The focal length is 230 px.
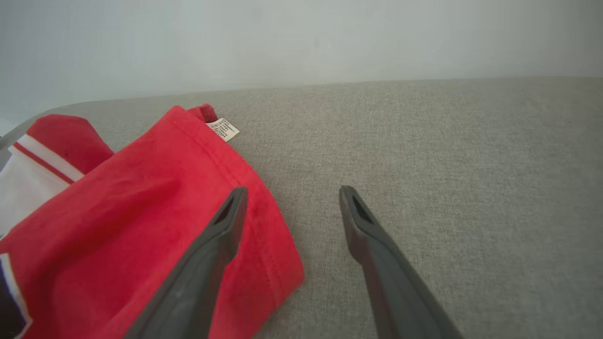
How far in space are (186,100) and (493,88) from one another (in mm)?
345

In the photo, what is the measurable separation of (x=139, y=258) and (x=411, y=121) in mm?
223

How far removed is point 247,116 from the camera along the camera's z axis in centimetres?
24.2

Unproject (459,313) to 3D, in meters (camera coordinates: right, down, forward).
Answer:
(0.075, 0.070, 0.109)

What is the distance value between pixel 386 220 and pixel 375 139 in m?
0.074

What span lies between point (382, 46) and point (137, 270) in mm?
416

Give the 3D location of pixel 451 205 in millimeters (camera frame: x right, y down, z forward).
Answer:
(94, 23, 145)

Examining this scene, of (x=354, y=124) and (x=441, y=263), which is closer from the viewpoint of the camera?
(x=441, y=263)

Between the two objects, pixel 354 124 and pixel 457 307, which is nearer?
pixel 457 307

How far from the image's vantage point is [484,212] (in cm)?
14.0

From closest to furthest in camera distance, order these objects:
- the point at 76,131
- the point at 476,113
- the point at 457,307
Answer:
1. the point at 457,307
2. the point at 76,131
3. the point at 476,113

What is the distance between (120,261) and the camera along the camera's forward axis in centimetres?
12.9

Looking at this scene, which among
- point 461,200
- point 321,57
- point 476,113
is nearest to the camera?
point 461,200

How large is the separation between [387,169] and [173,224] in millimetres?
148

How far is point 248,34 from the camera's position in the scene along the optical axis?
395 millimetres

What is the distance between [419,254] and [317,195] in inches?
2.74

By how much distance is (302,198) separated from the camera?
0.161 metres

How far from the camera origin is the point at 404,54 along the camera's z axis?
1.235 feet

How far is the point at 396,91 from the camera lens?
0.248 m

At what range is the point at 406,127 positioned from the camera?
0.199 m

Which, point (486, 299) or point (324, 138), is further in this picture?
point (324, 138)

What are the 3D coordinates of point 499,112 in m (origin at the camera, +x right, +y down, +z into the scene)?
(0.175, -0.049, 0.203)

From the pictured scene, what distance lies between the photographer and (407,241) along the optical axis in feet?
0.439
